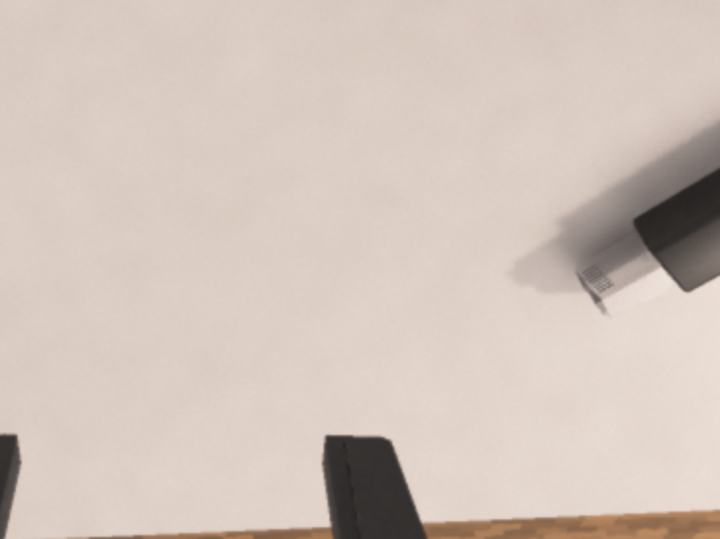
Query: Which one is more in the foreground, the spot at <146, 57> or the spot at <660, 277>?
a. the spot at <660, 277>
b. the spot at <146, 57>
Result: b.
Query: ok so the spot at <265, 483> and the spot at <2, 61>, which one is further away from the camera in this shot
a. the spot at <265, 483>
b. the spot at <2, 61>
Result: a.
Query: how far away is the spot at <654, 14> from the camera in this shot
a. 6.9in
b. 4.5in
c. 2.9in
Result: a.
Query: I'm wondering how far the spot at <654, 14> is from the spot at <2, 61>.
a. 6.9in
b. 10.2in
c. 4.7in
Result: c.
Query: What depth does the camera see the spot at <89, 161> at?
a. 7.1in
b. 23.6in
c. 43.1in
d. 13.0in
Result: a.
Query: how far away is the spot at <265, 483> from the spot at <146, 57>
a. 5.0in
b. 7.5in
Result: a.
